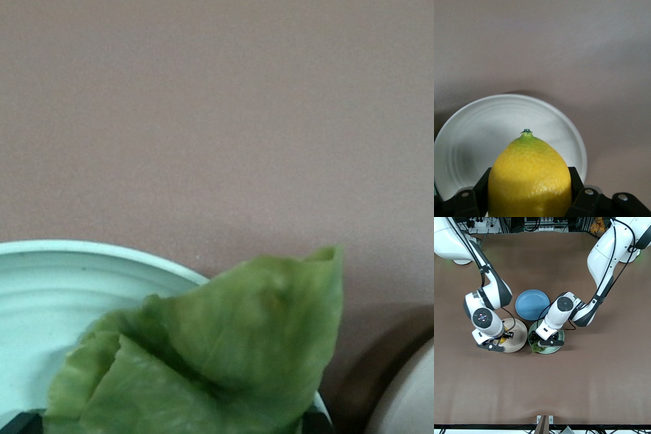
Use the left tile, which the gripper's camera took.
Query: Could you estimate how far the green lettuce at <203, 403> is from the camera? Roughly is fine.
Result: 5 inches
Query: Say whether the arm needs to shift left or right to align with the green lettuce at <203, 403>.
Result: right
